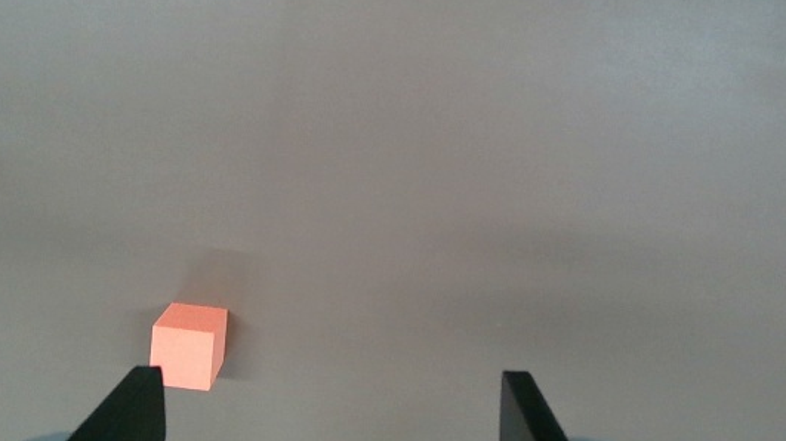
| L/R of the orange block seen at (188, 333) w.r.t. gripper | Left |
| the orange block seen at (188, 333) approach depth from fingertips | 38cm |
